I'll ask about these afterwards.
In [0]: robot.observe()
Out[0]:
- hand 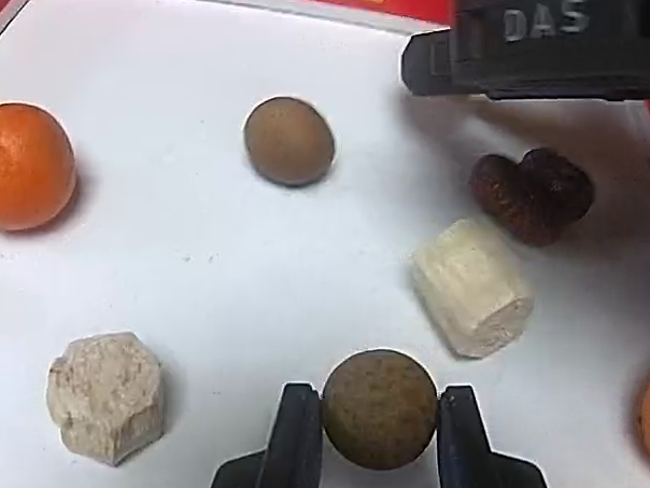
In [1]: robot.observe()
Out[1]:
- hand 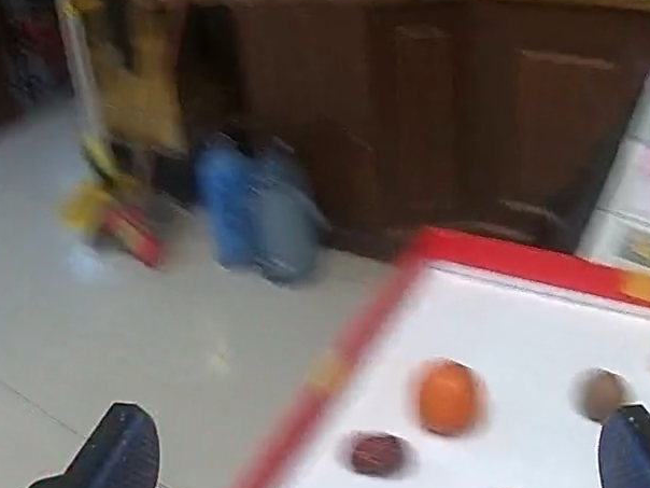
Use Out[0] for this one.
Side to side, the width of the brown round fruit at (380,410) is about 2.1 cm.
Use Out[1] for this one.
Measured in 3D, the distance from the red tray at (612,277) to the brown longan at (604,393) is 9.4 cm.
